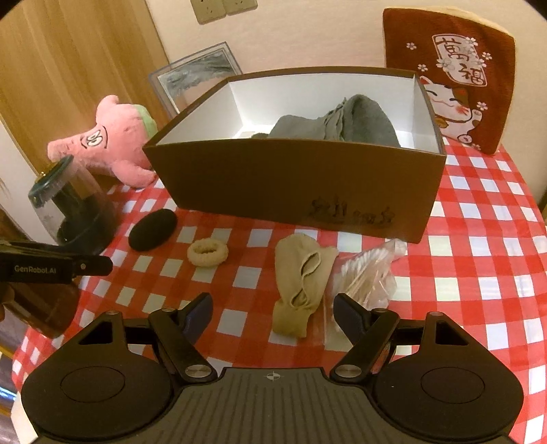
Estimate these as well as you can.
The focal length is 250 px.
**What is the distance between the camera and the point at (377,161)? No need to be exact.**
19cm from the camera.

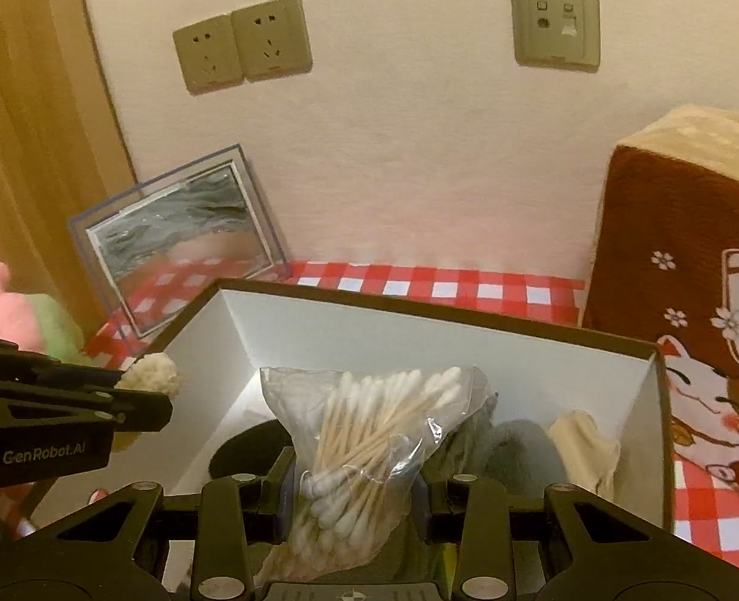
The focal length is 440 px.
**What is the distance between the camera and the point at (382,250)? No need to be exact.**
55cm from the camera.

